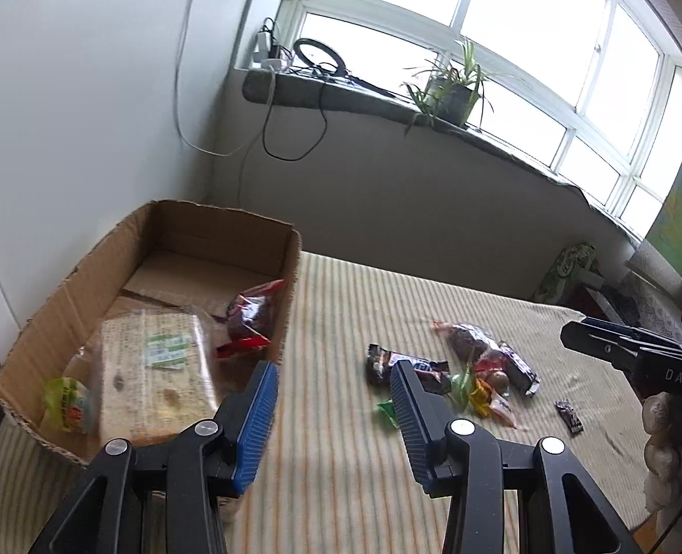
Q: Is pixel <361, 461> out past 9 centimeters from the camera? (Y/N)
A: Y
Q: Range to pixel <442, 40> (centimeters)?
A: 108.1 centimeters
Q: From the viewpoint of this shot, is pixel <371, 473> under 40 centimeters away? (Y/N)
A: Y
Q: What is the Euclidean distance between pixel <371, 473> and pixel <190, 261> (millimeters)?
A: 269 millimeters
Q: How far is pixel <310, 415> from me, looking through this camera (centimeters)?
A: 22.0 centimeters
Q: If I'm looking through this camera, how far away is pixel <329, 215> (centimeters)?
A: 77.1 centimeters
